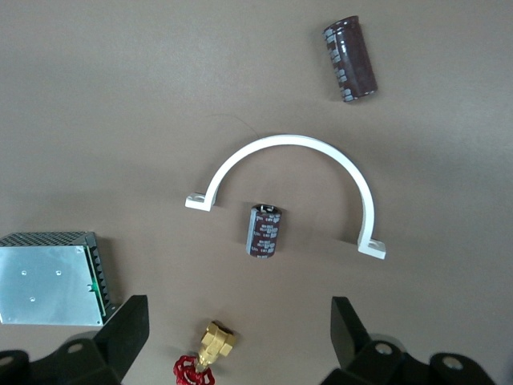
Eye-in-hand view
If something struck the grey metal box at [48, 277] on its left as seen in the photo, would the grey metal box at [48, 277] move toward the edge or the middle of the frame?
the middle
Scanning the gripper left-to-right across the camera view, does it line up with the red wheel after or before crossing where it is now?
before
With y growing downward, would a filter keeping objects whose y is greater than the y of the red wheel keep the dark electrolytic capacitor?
no
